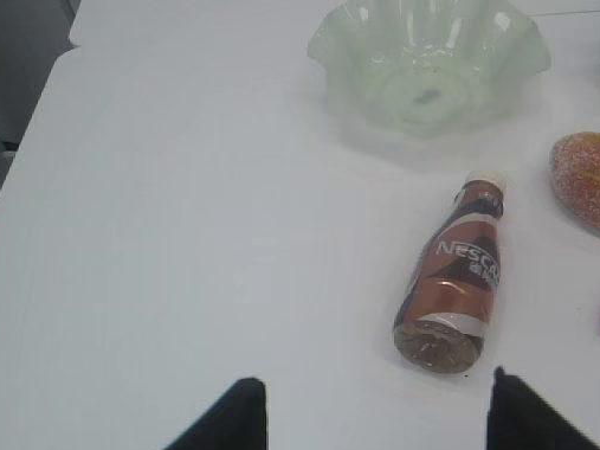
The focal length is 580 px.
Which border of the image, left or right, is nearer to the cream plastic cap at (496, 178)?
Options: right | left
right

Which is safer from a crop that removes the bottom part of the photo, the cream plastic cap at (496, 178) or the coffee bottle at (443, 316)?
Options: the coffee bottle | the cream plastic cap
the cream plastic cap

